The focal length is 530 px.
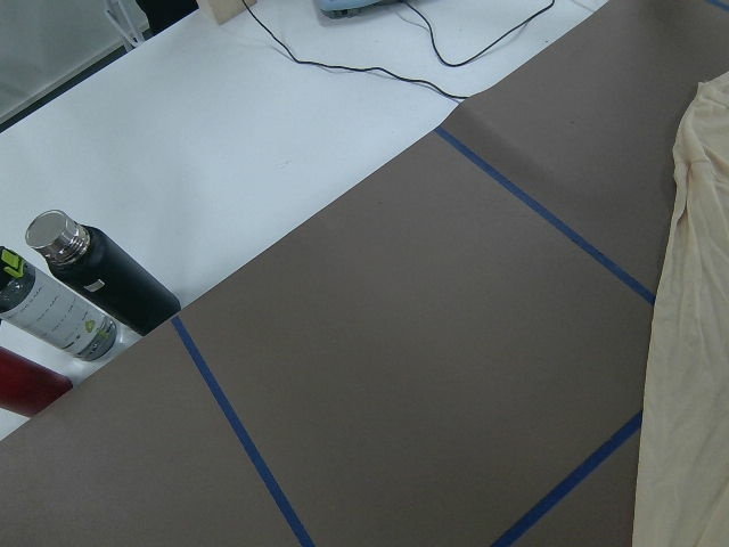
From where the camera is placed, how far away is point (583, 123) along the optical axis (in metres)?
0.642

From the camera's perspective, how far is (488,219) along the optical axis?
0.603 metres

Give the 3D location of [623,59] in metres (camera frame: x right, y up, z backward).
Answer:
(0.332, 0.278, -0.678)

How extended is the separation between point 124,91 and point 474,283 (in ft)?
2.670

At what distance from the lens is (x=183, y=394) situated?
1.874 feet

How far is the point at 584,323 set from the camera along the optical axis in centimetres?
52.5

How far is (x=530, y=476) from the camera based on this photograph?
18.47 inches

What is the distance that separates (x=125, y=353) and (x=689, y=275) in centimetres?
61.0

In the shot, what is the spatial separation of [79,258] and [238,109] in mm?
457

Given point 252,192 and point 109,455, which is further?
point 252,192

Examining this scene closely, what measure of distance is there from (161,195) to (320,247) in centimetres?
37.8

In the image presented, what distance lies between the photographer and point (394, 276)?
592 mm

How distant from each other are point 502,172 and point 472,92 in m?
0.274

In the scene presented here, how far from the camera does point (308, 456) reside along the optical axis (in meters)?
0.515

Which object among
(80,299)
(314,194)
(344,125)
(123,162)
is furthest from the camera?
(123,162)

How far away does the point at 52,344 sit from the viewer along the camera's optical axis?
680mm

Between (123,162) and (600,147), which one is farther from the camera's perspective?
(123,162)

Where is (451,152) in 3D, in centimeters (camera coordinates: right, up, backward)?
(10.8, 15.5, -66.0)

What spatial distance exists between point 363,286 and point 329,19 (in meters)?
0.648

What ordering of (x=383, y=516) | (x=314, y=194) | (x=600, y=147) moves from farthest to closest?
(x=314, y=194), (x=600, y=147), (x=383, y=516)

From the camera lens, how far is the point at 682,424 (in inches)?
18.25

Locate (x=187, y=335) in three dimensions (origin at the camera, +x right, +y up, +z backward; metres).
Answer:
(-0.203, -0.067, -0.606)
